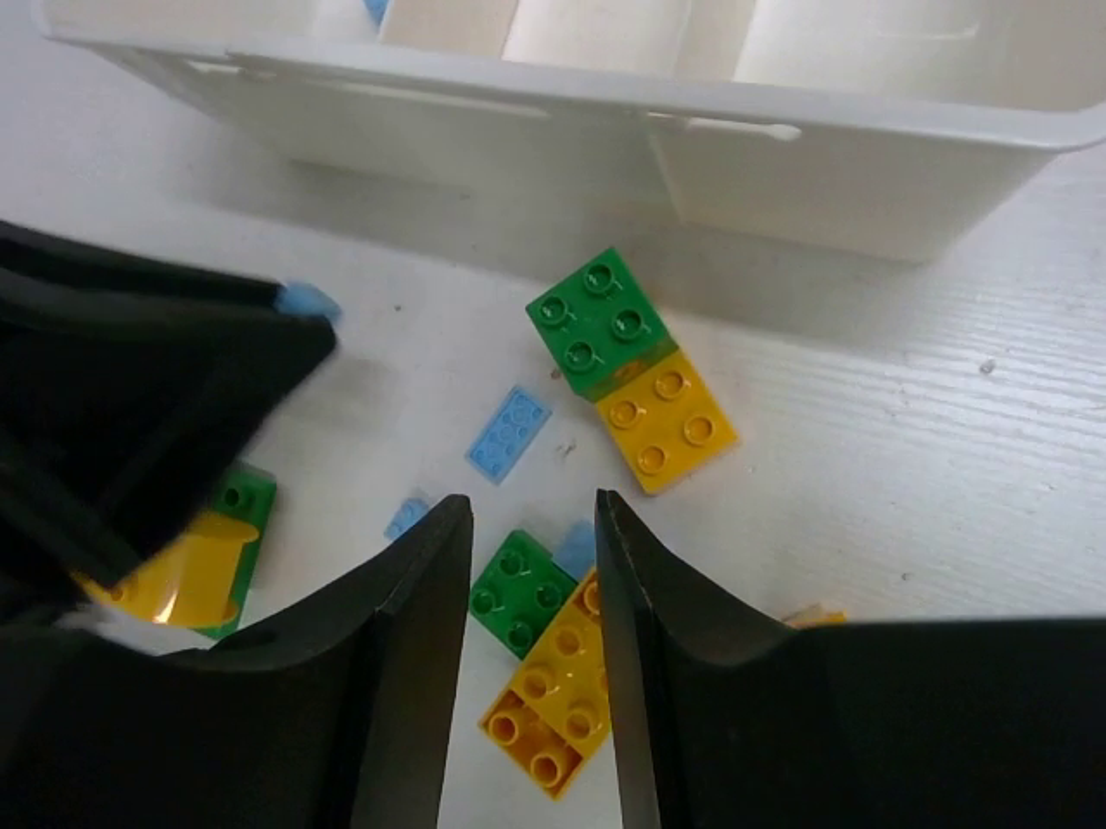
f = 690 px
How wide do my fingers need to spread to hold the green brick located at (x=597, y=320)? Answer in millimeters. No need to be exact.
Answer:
31
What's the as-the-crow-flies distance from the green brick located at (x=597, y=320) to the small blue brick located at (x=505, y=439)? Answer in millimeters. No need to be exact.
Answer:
64
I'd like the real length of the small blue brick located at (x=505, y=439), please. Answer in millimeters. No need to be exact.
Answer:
32
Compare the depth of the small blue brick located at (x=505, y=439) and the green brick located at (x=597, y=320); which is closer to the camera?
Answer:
green brick
